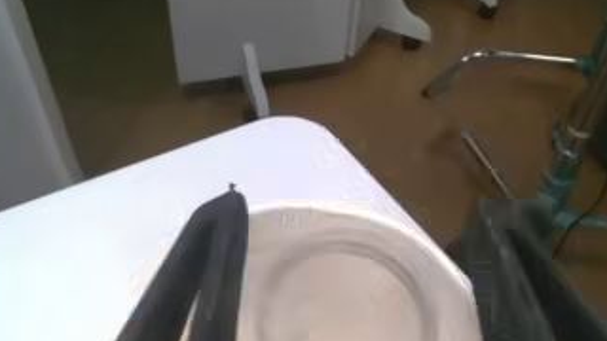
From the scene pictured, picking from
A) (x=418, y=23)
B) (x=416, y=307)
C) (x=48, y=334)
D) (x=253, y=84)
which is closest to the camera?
(x=416, y=307)

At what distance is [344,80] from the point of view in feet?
4.93

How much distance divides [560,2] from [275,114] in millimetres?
946

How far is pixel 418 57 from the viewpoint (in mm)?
1573

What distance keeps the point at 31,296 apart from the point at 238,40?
3.870 feet

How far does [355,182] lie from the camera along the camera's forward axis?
0.28 m

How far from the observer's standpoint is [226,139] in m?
0.30

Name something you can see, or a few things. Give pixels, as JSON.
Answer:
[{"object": "clear tube", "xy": [344, 336]}]

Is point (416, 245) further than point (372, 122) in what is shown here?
No

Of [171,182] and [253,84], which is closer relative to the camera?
[171,182]

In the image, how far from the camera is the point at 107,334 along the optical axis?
224 millimetres

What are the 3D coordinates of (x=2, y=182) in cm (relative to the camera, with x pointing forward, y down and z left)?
(99.7, 2.1, 48.6)

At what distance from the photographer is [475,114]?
143.7 cm

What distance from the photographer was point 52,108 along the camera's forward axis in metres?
0.90

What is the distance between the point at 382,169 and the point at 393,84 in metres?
0.29

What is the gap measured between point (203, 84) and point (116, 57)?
23.9cm

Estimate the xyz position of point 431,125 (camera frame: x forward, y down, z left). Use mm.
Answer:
(1404, -97, -288)

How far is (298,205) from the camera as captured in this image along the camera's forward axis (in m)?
0.15
